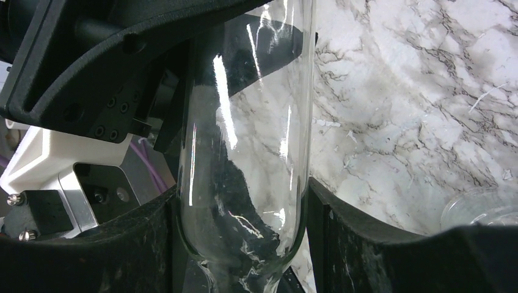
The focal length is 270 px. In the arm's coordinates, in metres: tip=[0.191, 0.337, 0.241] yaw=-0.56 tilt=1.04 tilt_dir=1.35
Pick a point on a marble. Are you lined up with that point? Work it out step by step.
Marble: at (414, 140)
Where the gripper would land, going straight down: (342, 173)
Gap right in the image ≈ 0.084 m
Gap up in the image ≈ 0.037 m
Image right, in the arm's axes = (cos(yaw), sin(yaw)) = (cos(-0.56), sin(-0.56)) = (0.847, -0.531)
Image up, in the arm's axes = (-sin(yaw), cos(yaw)) = (0.531, 0.847)
Move = gap right × image right + gap up × image up = 0.084 × (0.847, -0.531) + 0.037 × (0.531, 0.847) = (0.091, -0.013) m
Goal = tip + move = (0.191, 0.337) + (0.091, -0.013) = (0.282, 0.324) m
Length of the move = √(0.091² + (-0.013)²) = 0.092 m
Lined up (within 0.02 m)? 0.092 ≥ 0.02, so no
